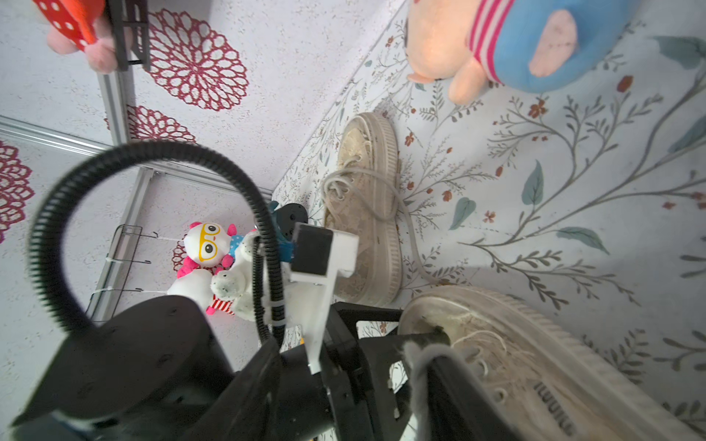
| jaw tips to the beige sneaker at (x=359, y=199) forward along the gripper's pointing direction (cm) | 19.9 |
| fingertips to the shoe at (x=564, y=397) (cm) | 11.8 |
| lateral gap from the fingertips to the beige sneaker at (x=359, y=199) (cm; count left as positive) | -0.8 |
